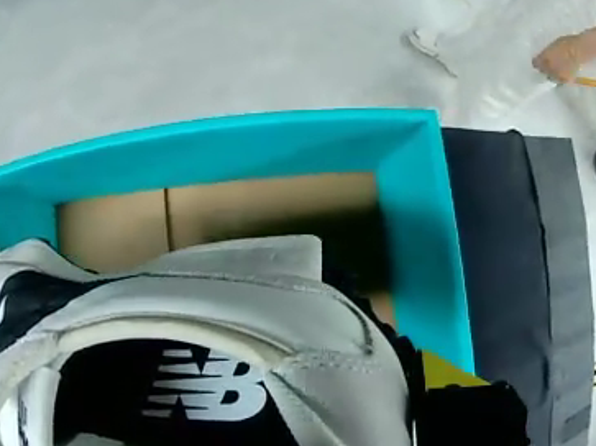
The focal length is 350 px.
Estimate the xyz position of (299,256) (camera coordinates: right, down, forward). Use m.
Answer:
(0.000, 0.012, 0.126)

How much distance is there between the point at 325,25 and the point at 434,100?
523mm

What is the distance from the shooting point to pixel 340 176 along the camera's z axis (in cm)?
33.4

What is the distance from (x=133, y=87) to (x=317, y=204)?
1.147 metres

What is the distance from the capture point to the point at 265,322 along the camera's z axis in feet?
0.261

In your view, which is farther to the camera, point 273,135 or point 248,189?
point 248,189

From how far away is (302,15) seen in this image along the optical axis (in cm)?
119.1

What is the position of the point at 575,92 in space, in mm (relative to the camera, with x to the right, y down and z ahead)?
(1353, -698, 1240)

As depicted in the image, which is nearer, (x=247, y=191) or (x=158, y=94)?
(x=247, y=191)

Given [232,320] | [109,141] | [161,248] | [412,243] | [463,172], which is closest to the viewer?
[232,320]

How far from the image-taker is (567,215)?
35.4cm

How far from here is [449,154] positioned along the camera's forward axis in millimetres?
352

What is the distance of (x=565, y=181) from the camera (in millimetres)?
360

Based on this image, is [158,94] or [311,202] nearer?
[311,202]

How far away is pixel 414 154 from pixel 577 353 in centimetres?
38.9

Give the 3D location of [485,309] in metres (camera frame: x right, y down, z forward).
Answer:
(0.205, 0.099, 0.337)

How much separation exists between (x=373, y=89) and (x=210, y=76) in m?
0.597

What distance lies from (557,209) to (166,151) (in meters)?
0.445

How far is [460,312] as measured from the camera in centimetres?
19.6

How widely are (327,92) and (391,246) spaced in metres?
0.981

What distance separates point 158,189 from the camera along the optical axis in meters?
0.322

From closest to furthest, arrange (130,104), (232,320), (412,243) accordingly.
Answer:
1. (232,320)
2. (412,243)
3. (130,104)

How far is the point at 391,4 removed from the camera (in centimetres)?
122.0
